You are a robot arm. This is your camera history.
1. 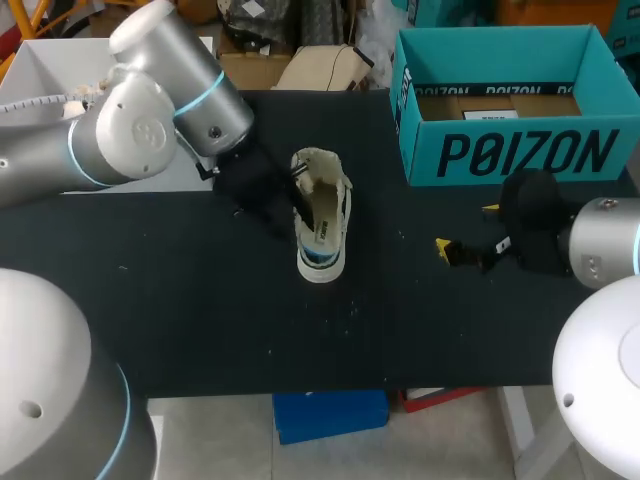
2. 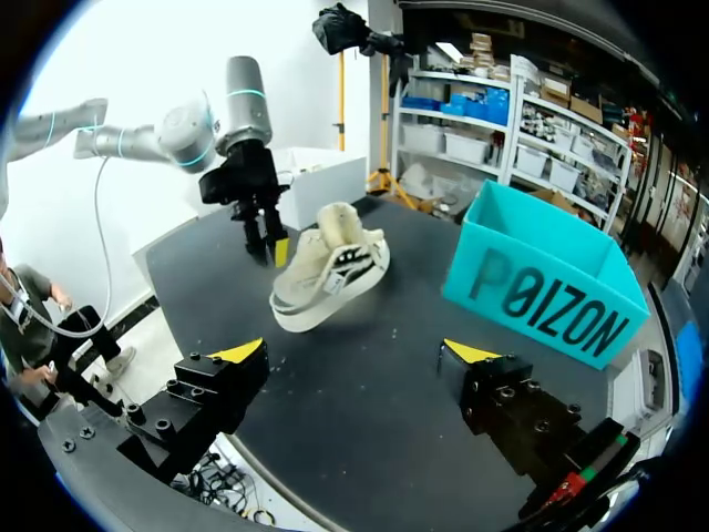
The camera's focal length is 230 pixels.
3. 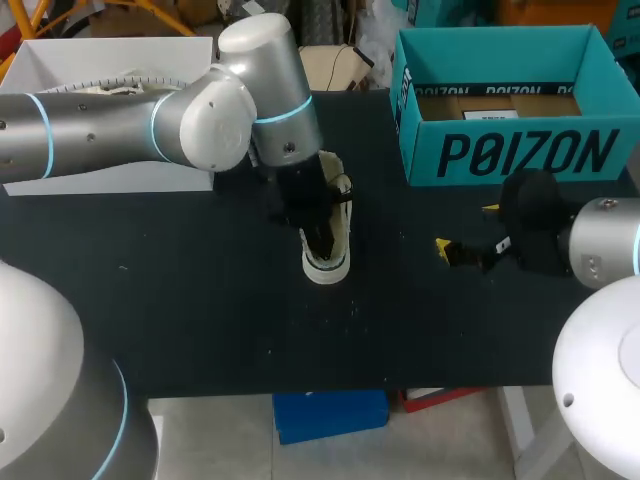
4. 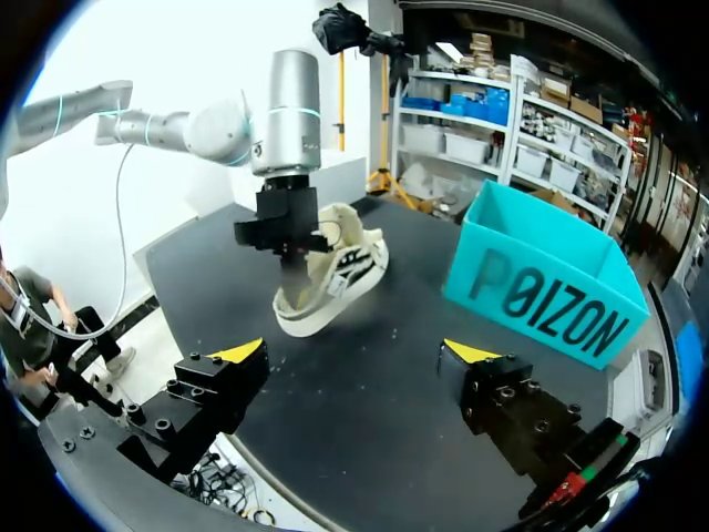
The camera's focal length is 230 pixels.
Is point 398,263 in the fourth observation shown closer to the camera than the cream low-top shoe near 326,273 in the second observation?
no
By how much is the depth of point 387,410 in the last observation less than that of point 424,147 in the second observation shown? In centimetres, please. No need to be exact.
184cm
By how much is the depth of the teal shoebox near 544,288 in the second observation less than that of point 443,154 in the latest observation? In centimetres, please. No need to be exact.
174cm
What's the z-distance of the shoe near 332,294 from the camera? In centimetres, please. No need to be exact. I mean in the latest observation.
34cm
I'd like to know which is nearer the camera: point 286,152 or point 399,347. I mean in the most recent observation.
point 286,152
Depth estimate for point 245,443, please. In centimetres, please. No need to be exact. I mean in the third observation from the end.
20cm
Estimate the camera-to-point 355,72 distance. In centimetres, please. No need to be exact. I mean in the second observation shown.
169cm
